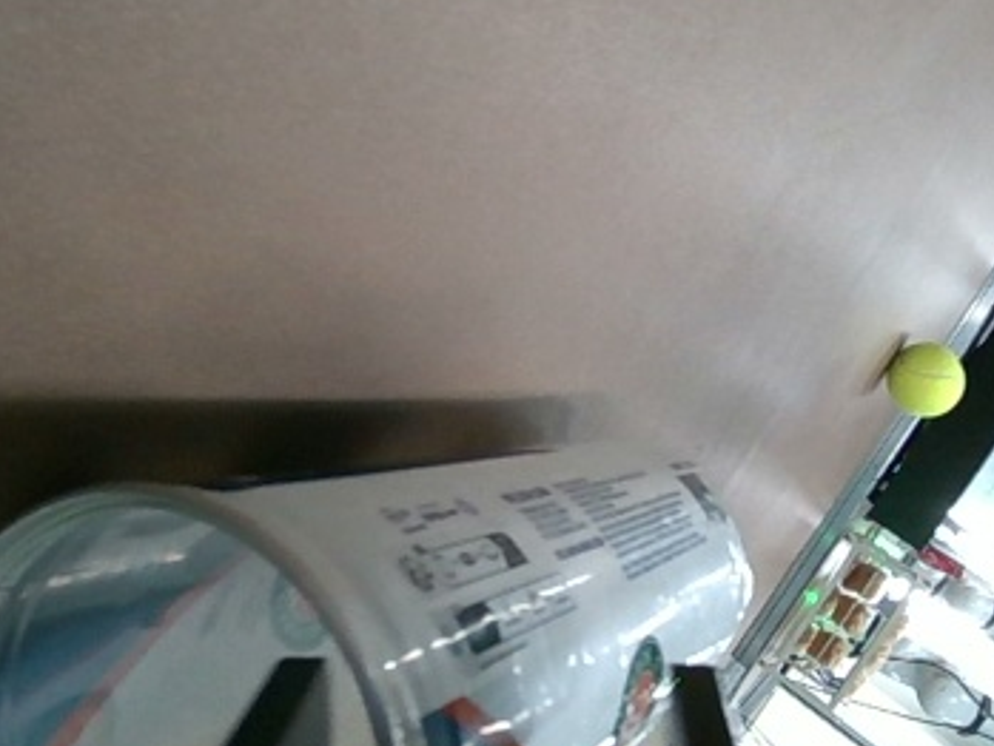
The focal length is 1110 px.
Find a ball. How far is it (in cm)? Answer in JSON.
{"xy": [929, 374], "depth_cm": 98.8}
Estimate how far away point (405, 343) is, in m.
0.211
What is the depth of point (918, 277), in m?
0.824
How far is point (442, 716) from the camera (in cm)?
13.9
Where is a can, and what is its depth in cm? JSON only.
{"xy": [497, 610], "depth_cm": 16.0}
